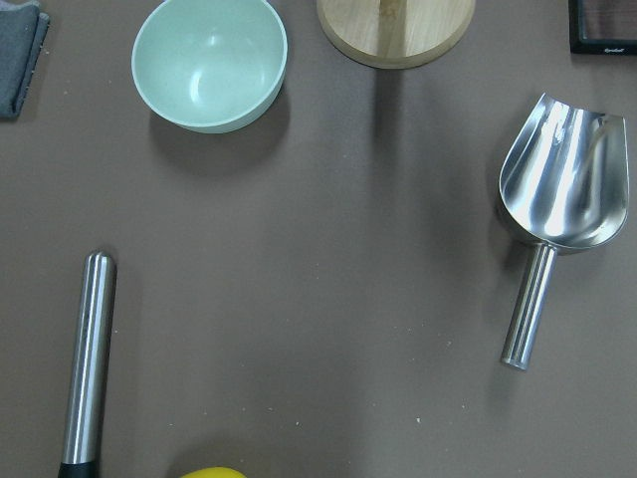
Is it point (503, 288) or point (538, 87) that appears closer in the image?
point (503, 288)

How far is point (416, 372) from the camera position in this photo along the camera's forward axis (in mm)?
373

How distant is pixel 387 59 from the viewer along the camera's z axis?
0.421m

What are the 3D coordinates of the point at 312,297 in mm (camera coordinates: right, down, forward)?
(-7, 51, 393)

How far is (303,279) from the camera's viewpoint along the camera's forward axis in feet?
1.303

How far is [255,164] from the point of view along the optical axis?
0.423 metres

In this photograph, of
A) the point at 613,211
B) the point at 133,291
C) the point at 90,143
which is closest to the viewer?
the point at 613,211

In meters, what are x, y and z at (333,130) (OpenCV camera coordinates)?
(0.013, -0.098, 0.423)

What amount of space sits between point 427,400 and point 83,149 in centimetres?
38.8

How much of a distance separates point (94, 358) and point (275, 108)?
27.0cm

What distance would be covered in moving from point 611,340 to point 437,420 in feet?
0.500

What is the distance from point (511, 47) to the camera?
0.423 meters

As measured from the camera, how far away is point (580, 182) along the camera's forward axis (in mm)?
367

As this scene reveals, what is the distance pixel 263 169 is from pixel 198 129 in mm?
66

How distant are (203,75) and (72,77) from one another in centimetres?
14.1

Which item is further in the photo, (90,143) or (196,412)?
(90,143)

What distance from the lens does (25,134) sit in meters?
0.452

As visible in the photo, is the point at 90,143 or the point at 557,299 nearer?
the point at 557,299

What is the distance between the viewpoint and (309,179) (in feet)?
1.362

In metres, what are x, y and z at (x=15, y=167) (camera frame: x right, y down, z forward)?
(-0.296, -0.068, 0.446)

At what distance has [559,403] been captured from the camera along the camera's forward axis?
35.8 centimetres

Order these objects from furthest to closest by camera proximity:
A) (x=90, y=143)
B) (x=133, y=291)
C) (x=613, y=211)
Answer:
(x=90, y=143)
(x=133, y=291)
(x=613, y=211)

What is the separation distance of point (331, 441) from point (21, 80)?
0.452 meters
